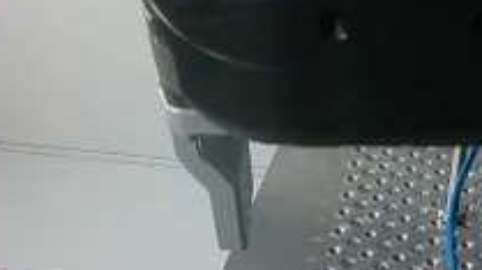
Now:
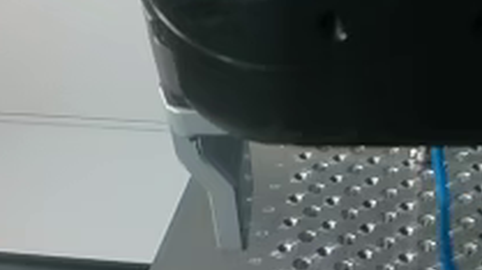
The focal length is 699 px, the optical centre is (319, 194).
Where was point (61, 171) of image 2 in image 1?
[109, 205]
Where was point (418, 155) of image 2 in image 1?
[444, 216]
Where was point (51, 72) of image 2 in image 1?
[106, 111]
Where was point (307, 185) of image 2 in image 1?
[344, 239]
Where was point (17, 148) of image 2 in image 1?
[70, 181]
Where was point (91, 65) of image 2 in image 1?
[143, 106]
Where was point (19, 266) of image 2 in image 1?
out of view
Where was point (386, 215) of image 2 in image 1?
out of view
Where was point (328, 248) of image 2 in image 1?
out of view
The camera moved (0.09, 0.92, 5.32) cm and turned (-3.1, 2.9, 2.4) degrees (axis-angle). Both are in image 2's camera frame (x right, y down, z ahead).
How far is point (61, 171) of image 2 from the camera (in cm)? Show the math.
Match in image 1: (109, 205)
Lens distortion: small
Corrected for the turn = (109, 205) rotated by (3.1, -2.9, -2.4) degrees = (70, 177)
Shift in x = 70 - 61 = 9 px, too small to triangulate
Depth by eye ≈ 152.8 cm
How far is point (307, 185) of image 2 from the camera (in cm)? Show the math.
Match in image 1: (344, 239)
Lens distortion: small
Corrected for the turn = (344, 239) rotated by (3.1, -2.9, -2.4) degrees = (310, 201)
Shift in y = 201 - 185 = 16 px
Pixels from centre = 201 - 194 = 7 px
Depth = (focal length × move down - pixels from centre × move ahead) / shift = (699 × 0.92 - 7 × 5.32) / 16 = (643.08 - 37.24) / 16 = 605.84 / 16 = 37.9 cm
